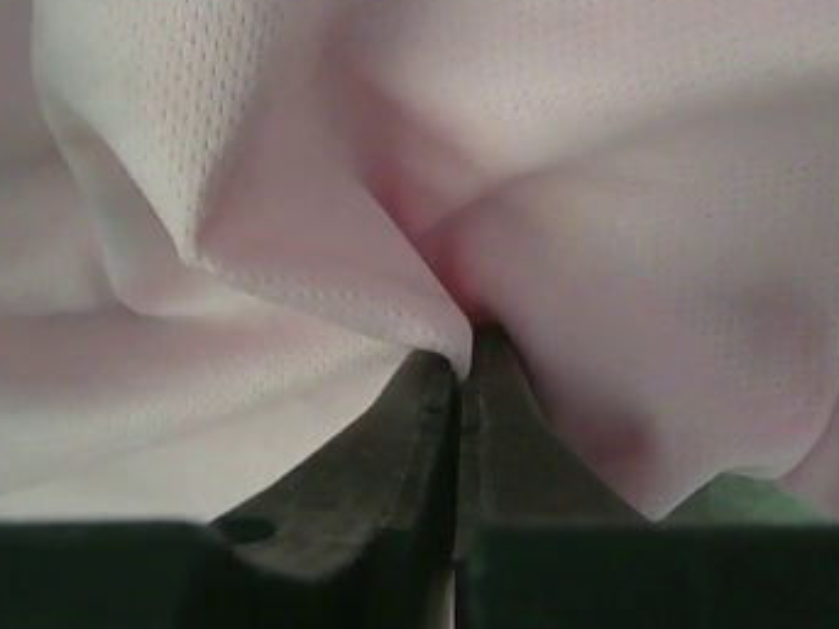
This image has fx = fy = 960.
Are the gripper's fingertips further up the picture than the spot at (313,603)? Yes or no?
Yes
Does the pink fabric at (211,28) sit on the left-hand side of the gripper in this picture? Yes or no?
Yes
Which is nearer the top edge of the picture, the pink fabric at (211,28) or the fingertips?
The pink fabric at (211,28)
